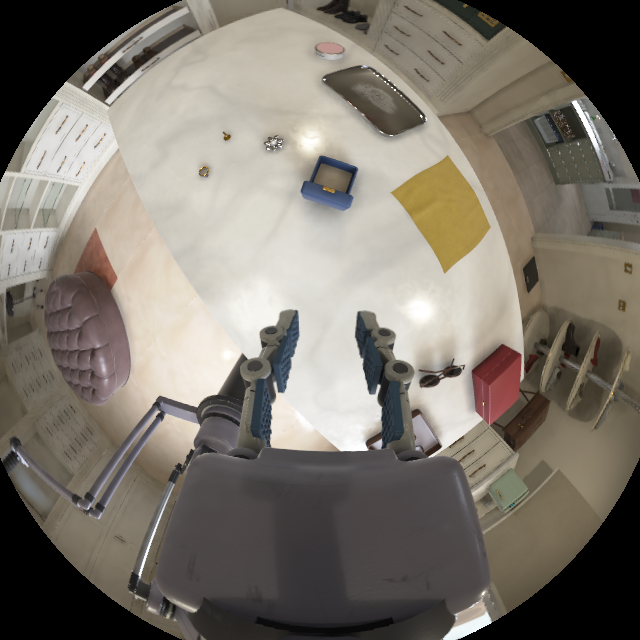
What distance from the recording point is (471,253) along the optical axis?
36.8 centimetres

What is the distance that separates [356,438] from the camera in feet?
1.579

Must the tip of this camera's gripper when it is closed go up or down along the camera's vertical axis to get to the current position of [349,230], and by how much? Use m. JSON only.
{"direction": "up", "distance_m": 0.168}

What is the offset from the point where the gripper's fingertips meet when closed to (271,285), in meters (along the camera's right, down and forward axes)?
(-0.091, -0.072, 0.221)

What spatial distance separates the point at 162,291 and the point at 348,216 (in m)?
1.437

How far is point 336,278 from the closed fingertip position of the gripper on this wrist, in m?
0.243

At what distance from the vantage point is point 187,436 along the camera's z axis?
5.111 ft

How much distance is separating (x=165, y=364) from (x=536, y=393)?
323.6cm

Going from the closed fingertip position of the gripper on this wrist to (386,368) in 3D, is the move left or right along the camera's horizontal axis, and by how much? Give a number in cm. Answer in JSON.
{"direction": "right", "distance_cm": 2.6}

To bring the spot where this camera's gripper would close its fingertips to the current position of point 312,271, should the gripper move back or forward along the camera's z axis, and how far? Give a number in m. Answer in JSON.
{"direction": "forward", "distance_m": 0.220}

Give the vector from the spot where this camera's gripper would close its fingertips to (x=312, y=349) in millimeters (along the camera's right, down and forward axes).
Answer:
(-19, 45, 261)

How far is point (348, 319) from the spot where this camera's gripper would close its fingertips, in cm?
25.4

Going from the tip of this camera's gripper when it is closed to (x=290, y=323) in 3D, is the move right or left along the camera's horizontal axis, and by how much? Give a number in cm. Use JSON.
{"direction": "left", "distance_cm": 2.4}

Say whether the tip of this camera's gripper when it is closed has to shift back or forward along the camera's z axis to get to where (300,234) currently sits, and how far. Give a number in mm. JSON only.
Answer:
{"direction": "forward", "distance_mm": 200}

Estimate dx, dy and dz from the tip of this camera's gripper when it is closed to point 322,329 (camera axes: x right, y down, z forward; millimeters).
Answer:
(0, 7, 251)

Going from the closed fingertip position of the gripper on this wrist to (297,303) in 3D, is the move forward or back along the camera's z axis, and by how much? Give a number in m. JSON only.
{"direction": "forward", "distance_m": 0.234}

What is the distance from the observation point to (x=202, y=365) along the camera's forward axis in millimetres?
1356

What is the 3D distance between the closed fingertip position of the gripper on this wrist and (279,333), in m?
0.035

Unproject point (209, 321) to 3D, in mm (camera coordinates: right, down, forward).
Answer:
(-739, 10, 1272)

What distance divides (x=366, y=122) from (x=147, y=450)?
3.335 meters
